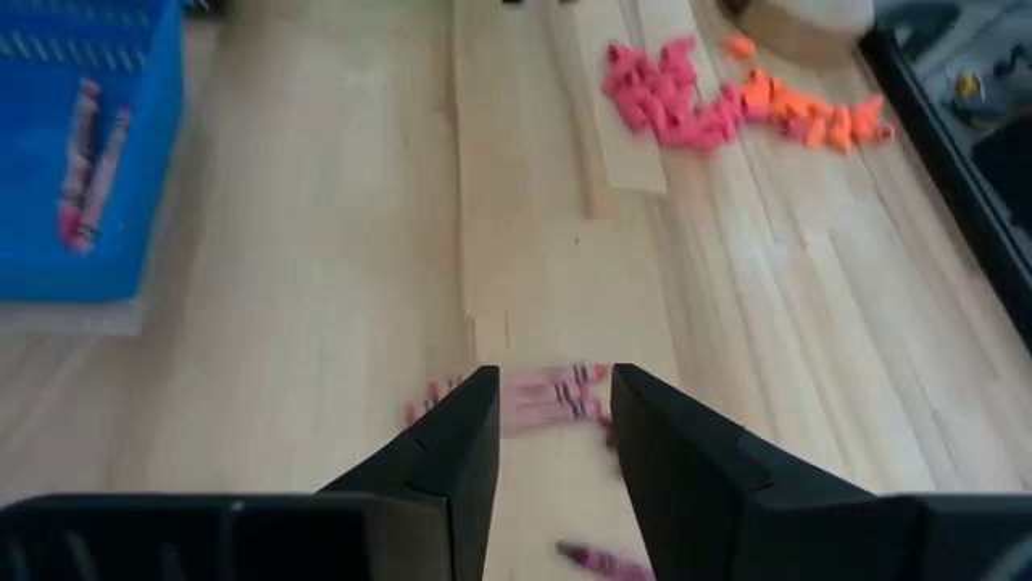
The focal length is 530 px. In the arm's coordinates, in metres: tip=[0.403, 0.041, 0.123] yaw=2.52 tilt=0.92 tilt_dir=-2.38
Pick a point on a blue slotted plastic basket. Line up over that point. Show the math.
Blue slotted plastic basket: pixel (108, 41)
Going straight down, the gripper lands at: (463, 493)
Offset right in the picture ≈ -0.188 m
Offset up in the picture ≈ 0.191 m
Picture right, in the arm's axes = (cos(yaw), sin(yaw)) = (cos(2.52), sin(2.52)) = (-0.813, 0.582)
Picture up, in the arm's axes = (-sin(yaw), cos(yaw)) = (-0.582, -0.813)
Move = offset right × picture right + offset up × picture up = -0.188 × (-0.813, 0.582) + 0.191 × (-0.582, -0.813) = (0.042, -0.265) m
Target = tip + move = (0.403, 0.041) + (0.042, -0.265) = (0.445, -0.224) m
Length of the move = √(0.042² + (-0.265)²) = 0.268 m
Already lined up (within 0.02 m)? 0.268 ≥ 0.02, so no
